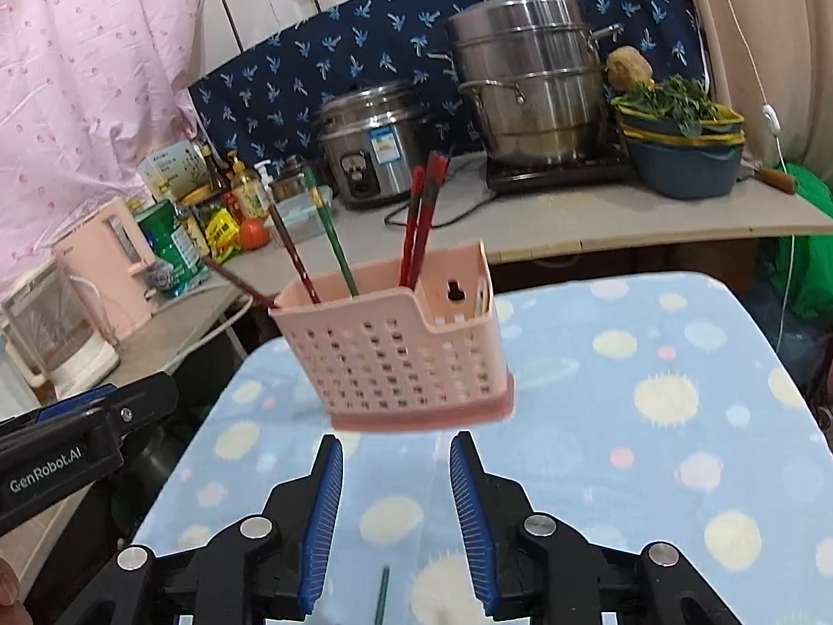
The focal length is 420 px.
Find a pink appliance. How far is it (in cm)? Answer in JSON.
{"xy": [106, 251], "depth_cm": 62.7}
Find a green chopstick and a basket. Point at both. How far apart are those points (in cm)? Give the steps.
Green chopstick: at (379, 611), depth ≈ 25.0 cm
Basket: at (391, 358), depth ≈ 34.2 cm
Difference in the image plane ≈ 17.5 cm
Depth difference = 34.2 - 25.0 = 9.2 cm
Total distance = √(difference in the image plane² + depth difference²) = √(17.5² + 9.2²) = 19.8 cm
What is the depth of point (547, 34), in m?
0.507
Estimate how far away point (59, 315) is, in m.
0.646
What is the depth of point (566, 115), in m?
0.594
